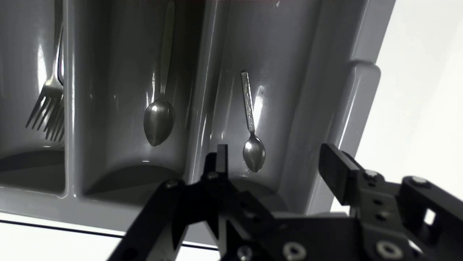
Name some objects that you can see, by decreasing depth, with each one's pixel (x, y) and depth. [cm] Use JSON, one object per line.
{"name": "silver spoon", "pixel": [254, 152], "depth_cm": 32.2}
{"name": "silver fork", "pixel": [55, 126], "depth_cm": 31.3}
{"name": "silver spoon", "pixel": [159, 119], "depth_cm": 31.0}
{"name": "silver fork", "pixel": [50, 99], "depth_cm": 30.5}
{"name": "gray cutlery tray", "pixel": [274, 81], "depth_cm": 30.1}

